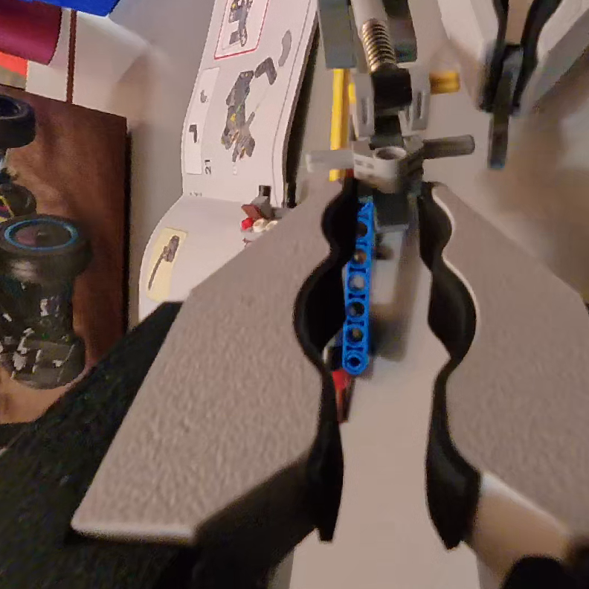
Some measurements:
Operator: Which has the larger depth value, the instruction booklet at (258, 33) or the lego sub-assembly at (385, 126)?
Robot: The instruction booklet is farther.
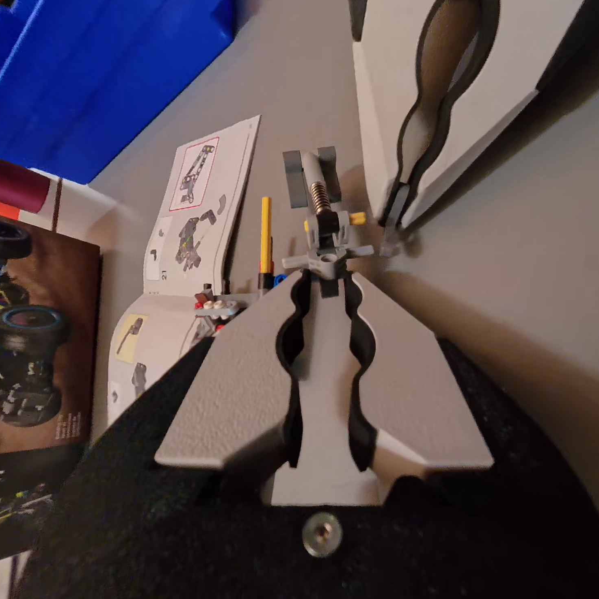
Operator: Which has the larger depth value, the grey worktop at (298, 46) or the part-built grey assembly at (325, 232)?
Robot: The grey worktop is farther.
